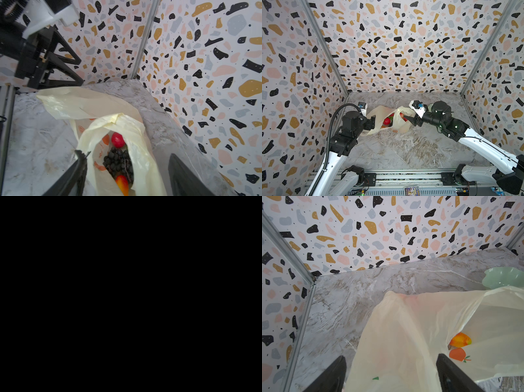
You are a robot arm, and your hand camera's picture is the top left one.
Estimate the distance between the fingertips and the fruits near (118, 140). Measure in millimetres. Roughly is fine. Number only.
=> 350
